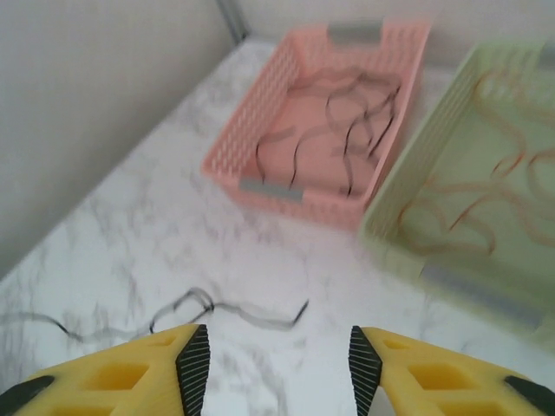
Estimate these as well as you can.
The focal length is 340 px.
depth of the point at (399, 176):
33.4 centimeters
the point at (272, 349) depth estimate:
35.5 centimeters
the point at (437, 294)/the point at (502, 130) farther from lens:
the point at (502, 130)
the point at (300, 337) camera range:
35.3 centimeters
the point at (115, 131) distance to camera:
65.3 centimeters
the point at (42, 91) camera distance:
53.7 centimeters
